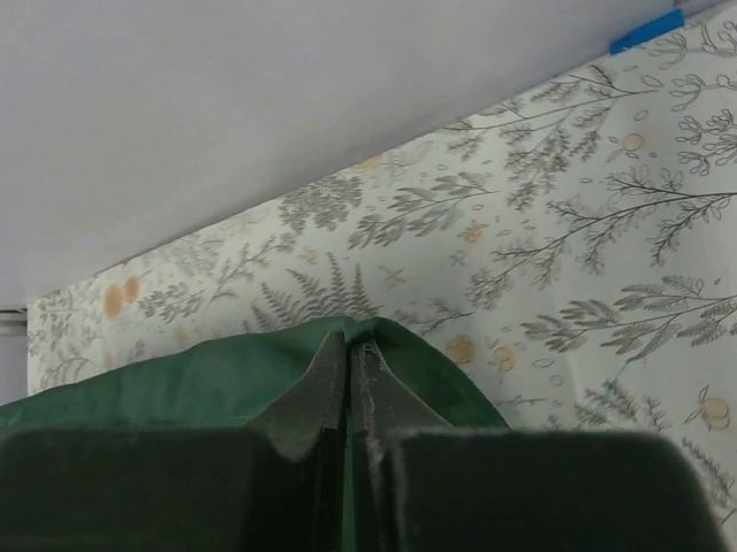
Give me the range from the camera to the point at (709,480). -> Around 226 mm.
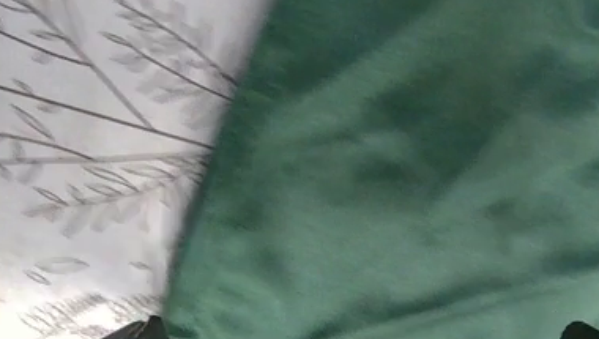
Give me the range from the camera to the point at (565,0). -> Around 138 mm.
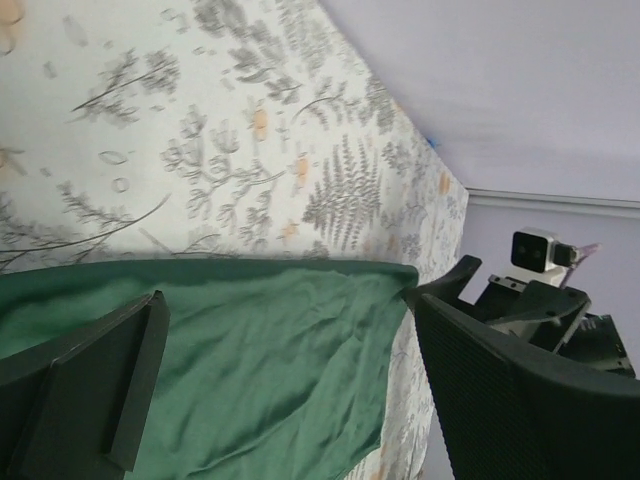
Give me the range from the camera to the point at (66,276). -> Around 150 mm.
